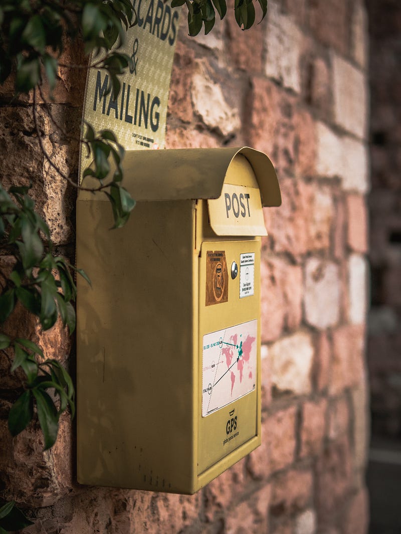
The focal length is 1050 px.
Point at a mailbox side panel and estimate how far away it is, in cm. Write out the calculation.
Position in the image: (137, 347)
Opposite edges: (137, 206), (139, 489)
Apparent span = √((139 − 137)² + (489 − 206)²) = 283 px
Physical span ≈ 33.0 cm
Distance = focal length × physical span ÷ apparent span = 1050 × 33.0 ÷ 283 = 122.4 cm
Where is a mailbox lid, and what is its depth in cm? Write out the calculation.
Position in the image: (192, 174)
Opposite edges: (84, 179), (275, 174)
Apparent span = √((275 − 84)² + (179 − 174)²) = 191 px
Physical span ≈ 22.2 cm
Distance = focal length × physical span ÷ apparent span = 1050 × 22.2 ÷ 191 = 122.0 cm
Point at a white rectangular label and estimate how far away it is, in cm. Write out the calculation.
Position in the image: (228, 366)
Opposite edges: (207, 415), (243, 323)
Apparent span = √((243 − 207)² + (415 − 323)²) = 99 px
Physical span ≈ 12.3 cm
Distance = focal length × physical span ÷ apparent span = 1050 × 12.3 ÷ 99 = 130.5 cm
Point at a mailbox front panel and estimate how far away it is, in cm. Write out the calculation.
Position in the image: (228, 348)
Opposite edges: (223, 457), (233, 240)
Apparent span = √((233 − 223)² + (457 − 240)²) = 217 px
Physical span ≈ 26.9 cm
Distance = focal length × physical span ÷ apparent span = 1050 × 26.9 ÷ 217 = 130.2 cm
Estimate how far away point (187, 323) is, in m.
1.210
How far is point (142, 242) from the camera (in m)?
1.229
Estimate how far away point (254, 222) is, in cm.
134.4
